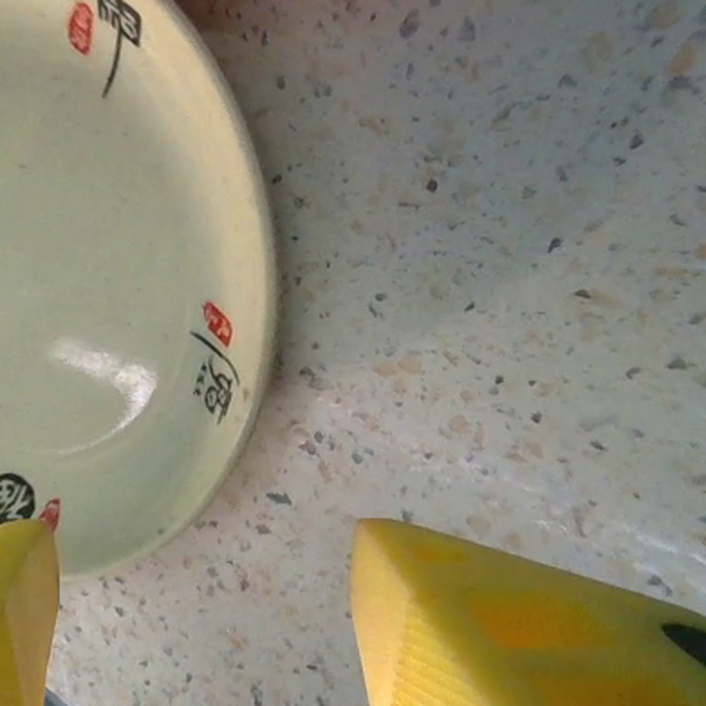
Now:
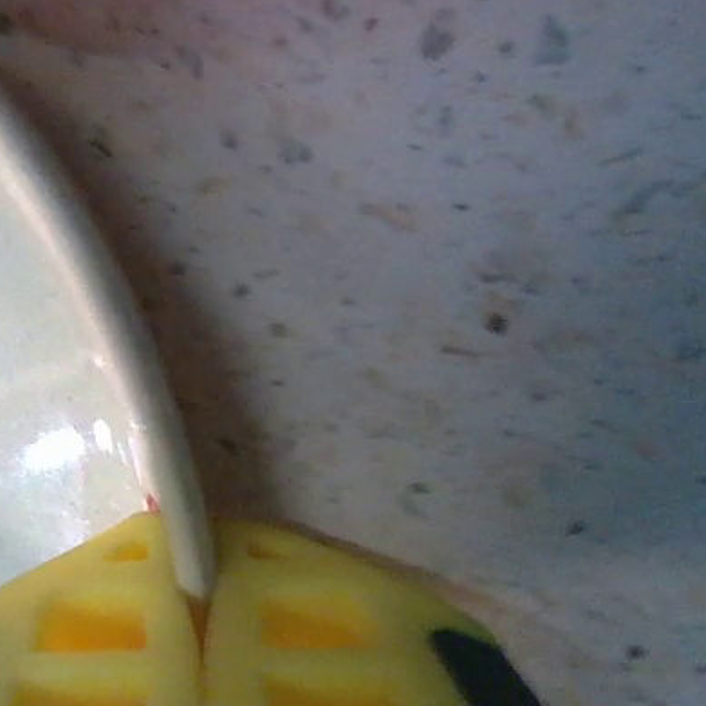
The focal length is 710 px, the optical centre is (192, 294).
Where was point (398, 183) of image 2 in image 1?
[381, 106]
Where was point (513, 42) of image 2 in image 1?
[448, 29]
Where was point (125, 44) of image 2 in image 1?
[217, 23]
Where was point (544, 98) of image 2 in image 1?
[462, 58]
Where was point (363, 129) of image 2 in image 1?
[364, 75]
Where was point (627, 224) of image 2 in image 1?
[500, 125]
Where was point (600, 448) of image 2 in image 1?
[484, 254]
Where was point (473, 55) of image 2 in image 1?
[427, 35]
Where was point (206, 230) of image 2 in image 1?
[258, 140]
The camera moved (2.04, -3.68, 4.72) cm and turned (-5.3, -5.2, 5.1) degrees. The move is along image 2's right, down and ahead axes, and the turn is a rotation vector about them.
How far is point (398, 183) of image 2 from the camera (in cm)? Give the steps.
Same point in image 1: (381, 106)
Lens distortion: small
With the camera's turn undone = (381, 106) rotated by (5.3, 5.2, -5.1) degrees = (437, 7)
Shift in y = 7 − 183 = -176 px
Pixels from centre = 7 − 294 = -287 px
Depth = (focal length × move down − pixels from centre × move ahead) ÷ shift = (710 × (-3.68) − (-287) × 4.72) ÷ (-176) = (-2612.8 − (-1354.64)) ÷ (-176) = -1258.16 ÷ (-176) = 7.1 cm
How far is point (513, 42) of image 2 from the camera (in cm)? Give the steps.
Same point in image 1: (448, 29)
Lens distortion: small
With the camera's turn undone = (448, 29) rotated by (5.3, 5.2, -5.1) degrees = (506, -87)
Shift in y = -87 − 42 = -129 px
Pixels from centre = -87 − 294 = -381 px
Depth = (focal length × move down − pixels from centre × move ahead) ÷ shift = (710 × (-3.68) − (-381) × 4.72) ÷ (-129) = (-2612.8 − (-1798.32)) ÷ (-129) = -814.48 ÷ (-129) = 6.3 cm
